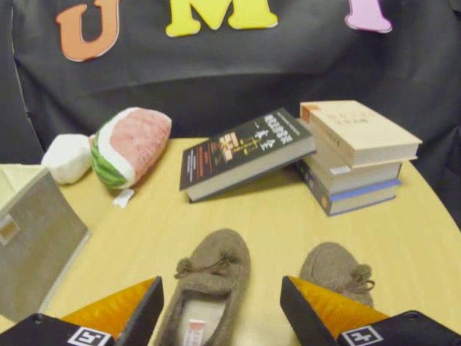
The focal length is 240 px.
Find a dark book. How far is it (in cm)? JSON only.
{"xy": [245, 151], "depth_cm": 44.2}
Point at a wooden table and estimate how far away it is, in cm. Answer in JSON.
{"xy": [415, 237], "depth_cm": 29.6}
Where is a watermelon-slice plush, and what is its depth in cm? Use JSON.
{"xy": [130, 146], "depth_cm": 48.1}
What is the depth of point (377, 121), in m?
0.402
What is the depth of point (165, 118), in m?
0.659
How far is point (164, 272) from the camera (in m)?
0.306
